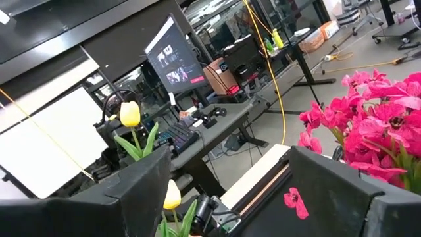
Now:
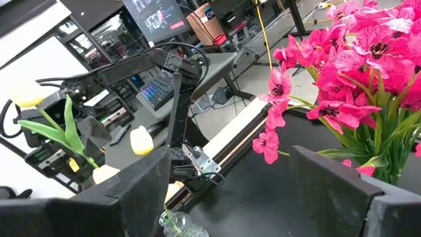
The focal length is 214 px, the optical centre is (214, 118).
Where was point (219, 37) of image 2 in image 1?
[232, 87]
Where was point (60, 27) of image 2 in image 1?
[88, 79]
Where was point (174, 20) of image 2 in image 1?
[195, 75]
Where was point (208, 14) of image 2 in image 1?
[222, 67]
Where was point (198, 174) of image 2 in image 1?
[217, 226]
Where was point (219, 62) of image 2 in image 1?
[235, 112]
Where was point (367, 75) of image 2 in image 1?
[388, 140]
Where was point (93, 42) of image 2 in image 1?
[114, 91]
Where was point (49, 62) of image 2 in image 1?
[74, 109]
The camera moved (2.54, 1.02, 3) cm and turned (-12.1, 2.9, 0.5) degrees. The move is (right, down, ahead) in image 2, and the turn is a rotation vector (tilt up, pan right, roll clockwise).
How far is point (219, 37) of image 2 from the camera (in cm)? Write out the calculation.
Same point in image 1: (232, 87)
Lens distortion: small
Corrected for the turn = (232, 87) rotated by (12.1, -2.9, -0.5) degrees = (221, 39)
Disparity in x = 221 - 219 = 2 px, too small to triangulate
Depth by eye ~ 218.8 cm
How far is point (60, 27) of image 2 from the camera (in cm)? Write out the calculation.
Same point in image 1: (88, 79)
Lens distortion: small
Corrected for the turn = (88, 79) rotated by (12.1, -2.9, -0.5) degrees = (63, 29)
Disparity in x = 63 - 60 = 3 px, too small to triangulate
Depth by eye ~ 268.5 cm
